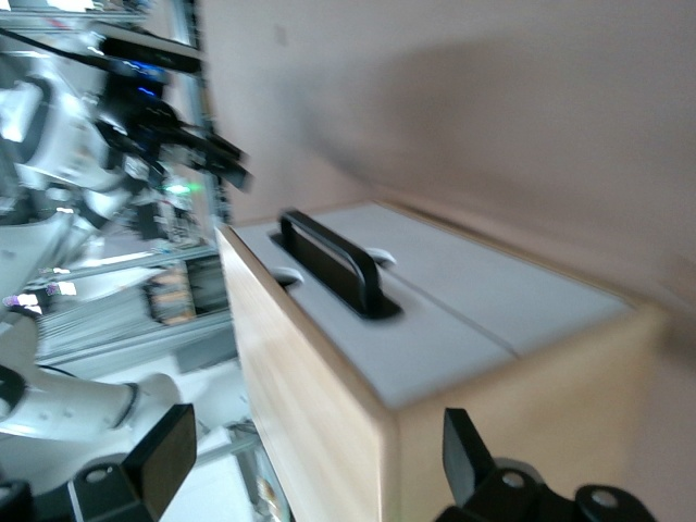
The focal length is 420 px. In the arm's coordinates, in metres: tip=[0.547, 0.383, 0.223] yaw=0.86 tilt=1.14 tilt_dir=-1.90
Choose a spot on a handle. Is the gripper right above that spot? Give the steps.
Handle: pixel (363, 299)
Going straight down, the gripper lands at: (654, 285)
Offset right in the image: about -0.083 m
Offset up in the image: about -0.009 m
Image right, in the arm's axes = (cos(yaw), sin(yaw)) = (cos(0.86), sin(0.86)) = (0.652, 0.758)
Image up, in the arm's axes = (-sin(yaw), cos(yaw)) = (-0.758, 0.652)
Move = offset right * image right + offset up * image up = -0.083 * (0.652, 0.758) + (-0.009) * (-0.758, 0.652) = (-0.047, -0.069) m
Goal = tip + move = (0.547, 0.383) + (-0.047, -0.069) = (0.500, 0.314) m
Length of the move = sqrt((-0.047)^2 + (-0.069)^2) = 0.083 m
Lined up (within 0.02 m)? 0.083 >= 0.02, so no
